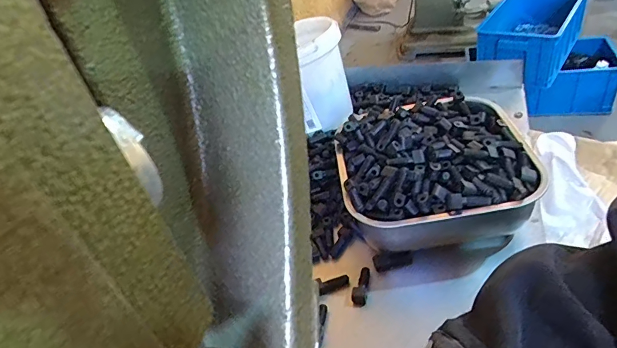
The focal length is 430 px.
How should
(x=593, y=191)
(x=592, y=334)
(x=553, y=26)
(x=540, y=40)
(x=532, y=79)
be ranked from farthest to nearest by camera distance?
(x=553, y=26) → (x=532, y=79) → (x=540, y=40) → (x=593, y=191) → (x=592, y=334)

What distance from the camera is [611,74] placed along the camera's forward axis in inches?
67.80

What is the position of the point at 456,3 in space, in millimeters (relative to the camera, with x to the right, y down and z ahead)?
(831, -957, 2438)

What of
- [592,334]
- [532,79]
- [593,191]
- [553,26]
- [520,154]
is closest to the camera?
[592,334]

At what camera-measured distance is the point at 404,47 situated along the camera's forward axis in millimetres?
2703

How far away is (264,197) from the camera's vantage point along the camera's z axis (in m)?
0.120

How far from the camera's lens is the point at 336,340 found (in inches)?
14.34

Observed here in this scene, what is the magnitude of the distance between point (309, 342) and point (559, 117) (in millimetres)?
2083

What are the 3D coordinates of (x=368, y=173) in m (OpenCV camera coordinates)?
(0.055, -0.001, 0.400)

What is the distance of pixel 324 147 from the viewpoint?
1.726 feet

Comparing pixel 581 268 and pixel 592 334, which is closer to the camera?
pixel 592 334

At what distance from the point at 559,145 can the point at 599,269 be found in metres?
1.280

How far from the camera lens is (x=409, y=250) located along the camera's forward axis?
1.321 feet

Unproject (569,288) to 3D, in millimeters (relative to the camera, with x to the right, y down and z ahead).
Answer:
(165, 72, 274)

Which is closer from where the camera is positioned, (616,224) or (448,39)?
(616,224)

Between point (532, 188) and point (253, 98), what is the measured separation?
0.330 m

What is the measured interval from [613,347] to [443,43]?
2508mm

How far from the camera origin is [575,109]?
1.845m

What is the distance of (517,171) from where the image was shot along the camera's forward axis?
37.9 cm

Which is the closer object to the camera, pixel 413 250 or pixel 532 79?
pixel 413 250

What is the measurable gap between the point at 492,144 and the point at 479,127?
0.106 feet

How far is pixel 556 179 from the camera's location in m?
1.340

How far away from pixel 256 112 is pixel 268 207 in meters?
0.026
